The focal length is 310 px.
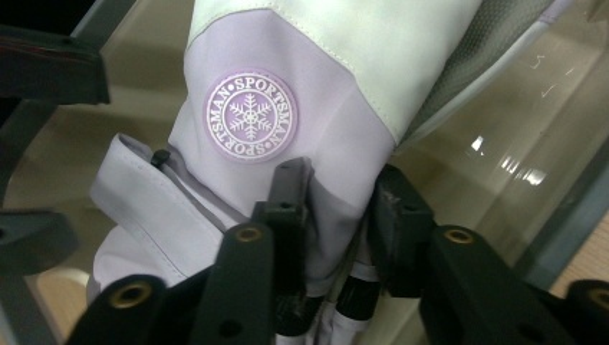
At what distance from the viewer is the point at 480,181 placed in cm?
14.7

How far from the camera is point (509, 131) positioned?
0.149 metres

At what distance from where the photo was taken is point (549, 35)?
15.4 centimetres

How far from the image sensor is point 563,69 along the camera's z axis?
14.8 cm

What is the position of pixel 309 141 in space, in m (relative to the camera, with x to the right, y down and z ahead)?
(0.002, -0.009, 0.088)

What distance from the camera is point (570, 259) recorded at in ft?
0.424

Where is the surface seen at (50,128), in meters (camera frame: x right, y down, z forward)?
(-0.125, -0.021, 0.153)

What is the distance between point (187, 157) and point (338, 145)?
50mm

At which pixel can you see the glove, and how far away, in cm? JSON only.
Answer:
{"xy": [287, 58], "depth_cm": 8.5}

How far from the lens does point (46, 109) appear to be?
0.149m

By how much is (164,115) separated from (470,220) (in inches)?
7.04

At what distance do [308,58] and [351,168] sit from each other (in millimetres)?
32

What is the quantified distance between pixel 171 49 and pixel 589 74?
21.2 cm

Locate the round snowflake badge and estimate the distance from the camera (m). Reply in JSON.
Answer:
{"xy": [249, 114], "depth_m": 0.088}

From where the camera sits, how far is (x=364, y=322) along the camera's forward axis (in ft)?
0.303

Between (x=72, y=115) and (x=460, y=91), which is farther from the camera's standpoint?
(x=72, y=115)

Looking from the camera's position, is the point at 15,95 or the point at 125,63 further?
the point at 125,63

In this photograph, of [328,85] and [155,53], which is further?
[155,53]

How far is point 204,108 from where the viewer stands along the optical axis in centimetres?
8.8
